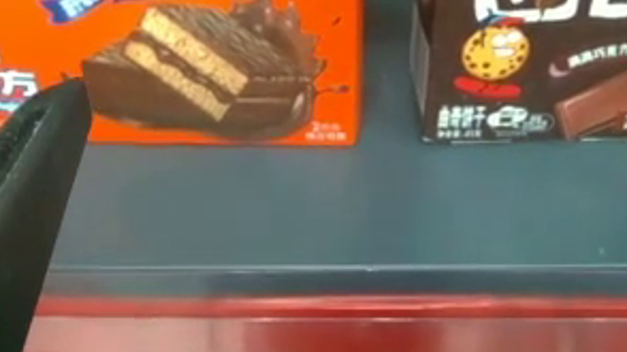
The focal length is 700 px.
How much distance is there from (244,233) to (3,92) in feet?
0.336

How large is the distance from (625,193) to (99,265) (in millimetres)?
173

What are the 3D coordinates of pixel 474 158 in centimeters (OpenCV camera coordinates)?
(5.6, -0.6, 24.6)

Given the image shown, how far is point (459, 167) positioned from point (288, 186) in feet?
0.197

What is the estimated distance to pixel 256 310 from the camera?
8.12 inches

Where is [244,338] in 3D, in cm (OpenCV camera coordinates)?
(-2.1, 4.8, 20.9)

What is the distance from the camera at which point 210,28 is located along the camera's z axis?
21.8cm

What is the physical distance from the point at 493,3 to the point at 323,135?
0.074 metres

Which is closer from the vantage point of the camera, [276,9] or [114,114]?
[276,9]

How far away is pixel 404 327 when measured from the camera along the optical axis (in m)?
0.207

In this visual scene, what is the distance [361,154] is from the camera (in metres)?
0.249

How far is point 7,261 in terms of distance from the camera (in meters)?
0.092

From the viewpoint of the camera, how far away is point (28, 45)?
0.228 metres

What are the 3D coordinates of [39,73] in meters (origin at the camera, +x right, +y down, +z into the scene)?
(-0.095, -0.035, 0.236)

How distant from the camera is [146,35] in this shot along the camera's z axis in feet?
0.725

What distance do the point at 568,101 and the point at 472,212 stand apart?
0.174 ft

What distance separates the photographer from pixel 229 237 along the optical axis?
22.1cm

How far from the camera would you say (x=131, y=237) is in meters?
0.222

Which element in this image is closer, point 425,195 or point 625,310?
point 625,310

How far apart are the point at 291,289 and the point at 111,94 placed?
0.093 metres
